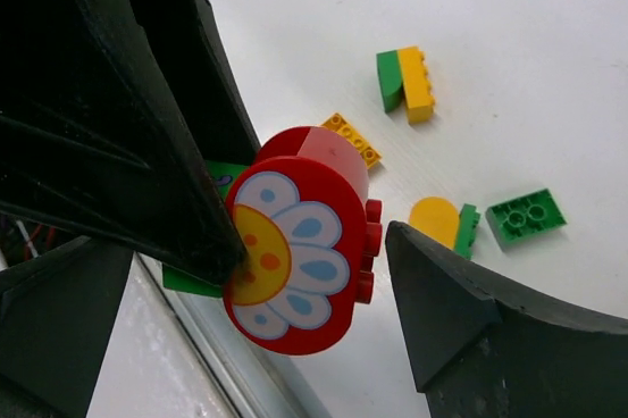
Shifting the yellow lego near x=417, y=86 which way, right or left in the camera view, would widen the horizontal gap between it and the green lego near x=526, y=217? Left
From the viewpoint of someone looking out from the camera, is the green lego near x=526, y=217 on their right or left? Right
Should a stitched panorama frame go on the left or right edge to reveal more space on the side of the gripper opposite the small green brick near x=470, y=218? Left
Zoomed in at the bottom of this image and scrolling up, which of the yellow lego near x=417, y=86 or the green lego near x=526, y=217 comes into view first? The green lego
